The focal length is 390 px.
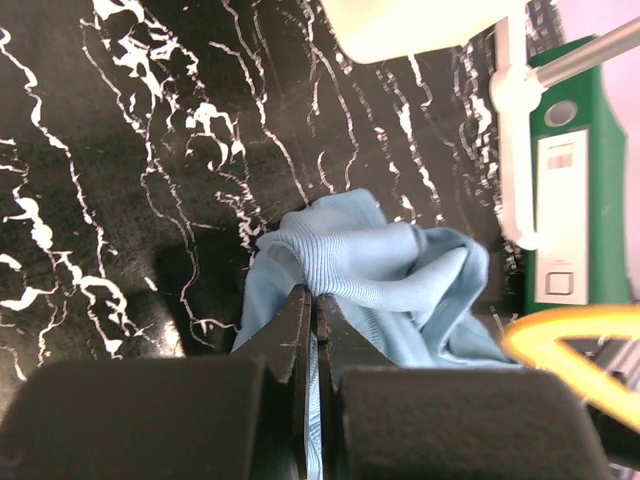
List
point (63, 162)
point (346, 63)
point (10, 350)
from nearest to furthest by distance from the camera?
point (10, 350), point (63, 162), point (346, 63)

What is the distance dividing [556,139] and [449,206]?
164 mm

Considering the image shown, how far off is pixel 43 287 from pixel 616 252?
1.915 feet

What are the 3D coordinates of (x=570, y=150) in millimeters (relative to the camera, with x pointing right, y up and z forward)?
(272, 102, 421)

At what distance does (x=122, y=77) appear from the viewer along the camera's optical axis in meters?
0.234

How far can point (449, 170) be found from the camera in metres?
0.392

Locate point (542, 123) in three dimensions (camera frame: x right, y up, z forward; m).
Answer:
(0.255, 0.139, 0.446)

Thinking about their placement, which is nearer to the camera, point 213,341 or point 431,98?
point 213,341

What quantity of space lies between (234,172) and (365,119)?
0.134 m

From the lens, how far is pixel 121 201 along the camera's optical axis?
22.7cm

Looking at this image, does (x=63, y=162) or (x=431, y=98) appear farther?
(x=431, y=98)

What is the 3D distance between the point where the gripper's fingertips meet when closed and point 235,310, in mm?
124

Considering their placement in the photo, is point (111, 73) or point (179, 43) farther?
point (179, 43)

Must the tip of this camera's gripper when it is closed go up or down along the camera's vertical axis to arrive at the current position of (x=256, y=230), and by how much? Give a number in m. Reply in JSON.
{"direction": "up", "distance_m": 0.028}

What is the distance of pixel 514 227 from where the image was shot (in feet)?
1.375

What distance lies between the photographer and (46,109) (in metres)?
0.211

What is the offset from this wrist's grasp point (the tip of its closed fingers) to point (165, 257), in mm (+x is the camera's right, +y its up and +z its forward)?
(-93, 11, 89)

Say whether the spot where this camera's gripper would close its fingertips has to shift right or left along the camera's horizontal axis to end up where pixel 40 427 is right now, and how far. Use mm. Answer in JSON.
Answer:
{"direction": "left", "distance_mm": 20}

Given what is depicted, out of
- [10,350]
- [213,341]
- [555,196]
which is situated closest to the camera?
[10,350]

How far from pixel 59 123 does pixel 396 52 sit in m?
0.278

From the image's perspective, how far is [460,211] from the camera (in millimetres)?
396

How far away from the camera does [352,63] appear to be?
335 mm

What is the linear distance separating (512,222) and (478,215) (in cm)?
4.3

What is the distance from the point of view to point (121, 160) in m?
0.229

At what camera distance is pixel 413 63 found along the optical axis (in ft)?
1.241

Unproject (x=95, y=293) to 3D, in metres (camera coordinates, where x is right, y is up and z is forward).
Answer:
(-0.126, -0.028, 0.216)

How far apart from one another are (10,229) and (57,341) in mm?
63
